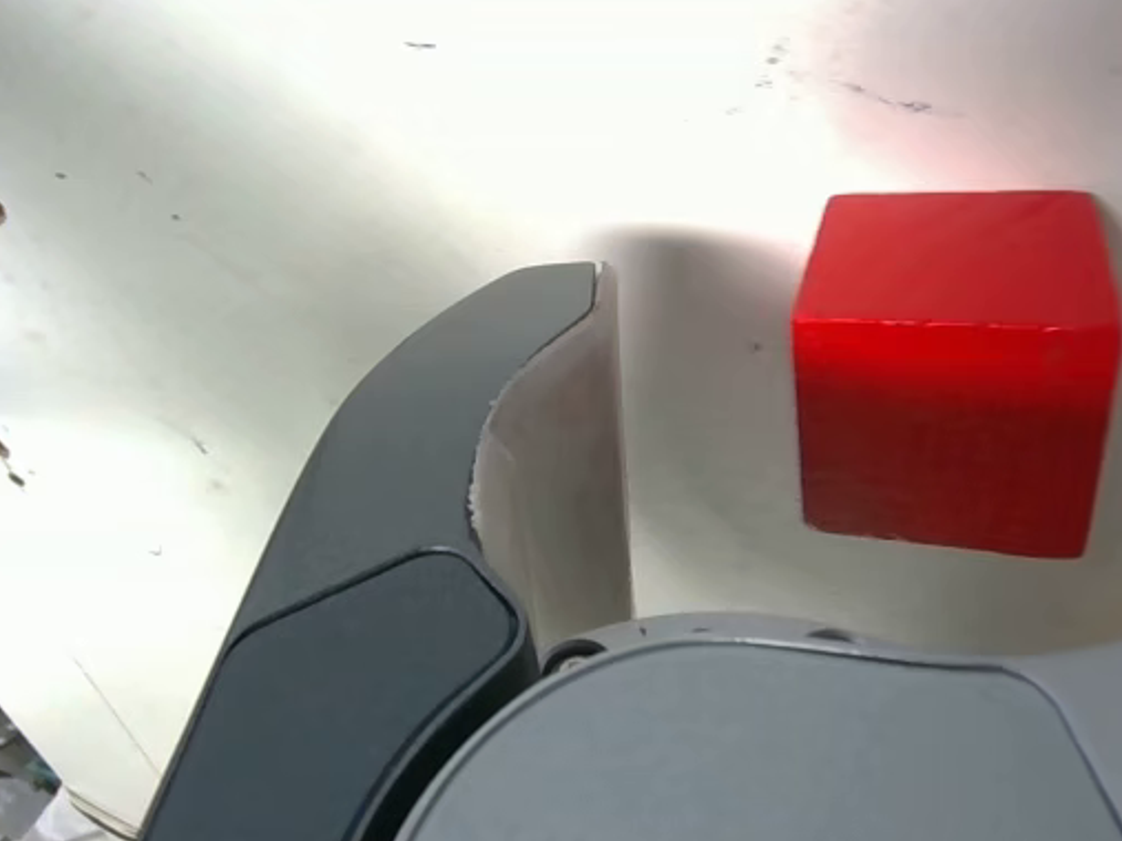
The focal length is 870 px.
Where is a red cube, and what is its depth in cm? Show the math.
Position in the image: (961, 370)
Opposite edges: (795, 375), (1116, 375)
Span in the image = 1116 - 795 = 321 px
Real span ≈ 3.7 cm
Depth = focal length * real span / span in the image = 870 * 3.7 / 321 = 10.0 cm
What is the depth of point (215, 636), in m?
0.329
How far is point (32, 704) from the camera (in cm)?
45.9
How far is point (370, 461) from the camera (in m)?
0.086
